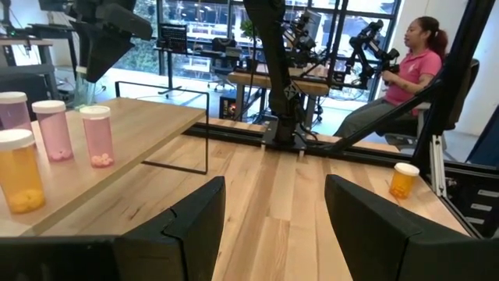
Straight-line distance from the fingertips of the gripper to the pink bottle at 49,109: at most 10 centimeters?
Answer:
no
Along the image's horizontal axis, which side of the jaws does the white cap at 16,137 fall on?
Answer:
left
